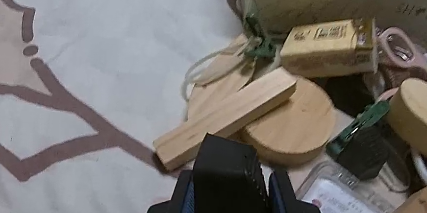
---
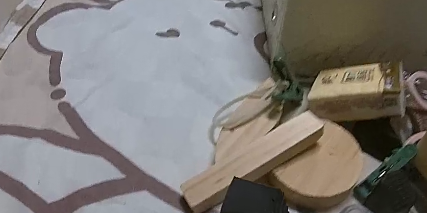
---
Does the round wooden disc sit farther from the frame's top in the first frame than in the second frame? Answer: no
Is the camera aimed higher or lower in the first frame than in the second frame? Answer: lower
